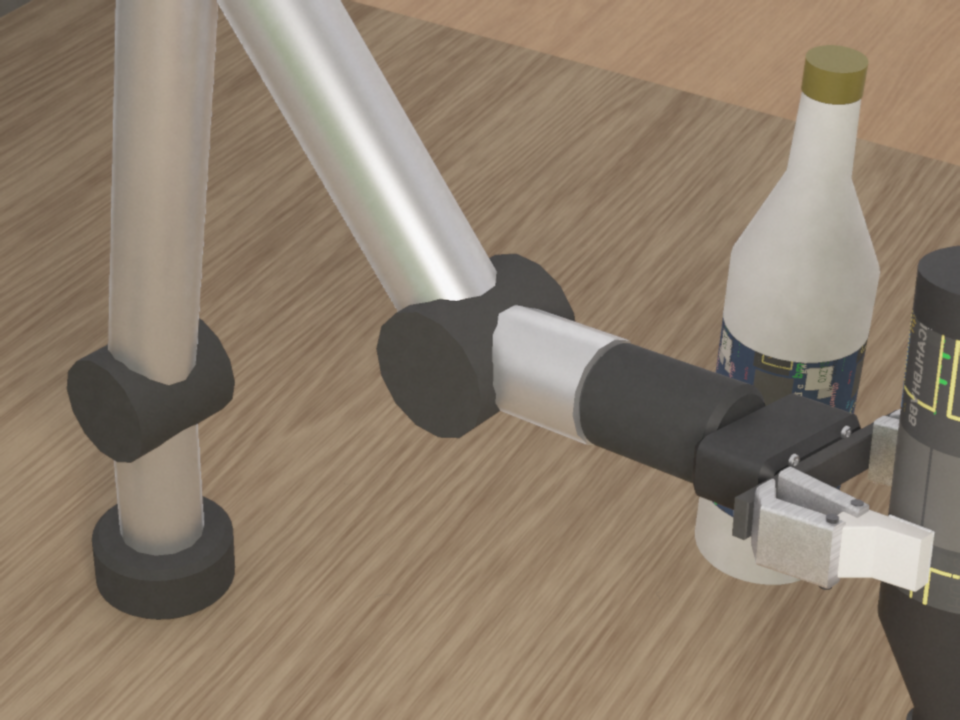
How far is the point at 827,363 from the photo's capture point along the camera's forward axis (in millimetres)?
972

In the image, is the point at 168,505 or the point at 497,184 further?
the point at 497,184

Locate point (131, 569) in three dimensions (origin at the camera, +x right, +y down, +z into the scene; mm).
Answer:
(-182, 109, 996)

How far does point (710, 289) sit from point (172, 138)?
54.3 cm

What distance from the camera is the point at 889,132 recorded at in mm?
2959

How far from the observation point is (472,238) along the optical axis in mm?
784

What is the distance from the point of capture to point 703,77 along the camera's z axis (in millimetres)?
3093

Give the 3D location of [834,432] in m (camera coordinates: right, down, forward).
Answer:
(0.130, 0.026, 0.698)

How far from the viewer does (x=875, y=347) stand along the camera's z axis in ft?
4.106

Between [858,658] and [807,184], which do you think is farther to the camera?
[858,658]

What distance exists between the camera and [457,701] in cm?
97.4

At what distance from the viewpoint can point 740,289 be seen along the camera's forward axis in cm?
97.1

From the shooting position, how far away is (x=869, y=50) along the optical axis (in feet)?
10.490

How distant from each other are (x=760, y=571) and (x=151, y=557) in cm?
33.1

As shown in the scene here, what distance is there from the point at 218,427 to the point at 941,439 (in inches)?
24.41

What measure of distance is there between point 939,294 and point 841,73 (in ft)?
1.050

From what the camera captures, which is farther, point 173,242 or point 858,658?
point 858,658

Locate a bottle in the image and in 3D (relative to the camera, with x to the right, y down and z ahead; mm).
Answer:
(800, 281), at (159, -39, 948)
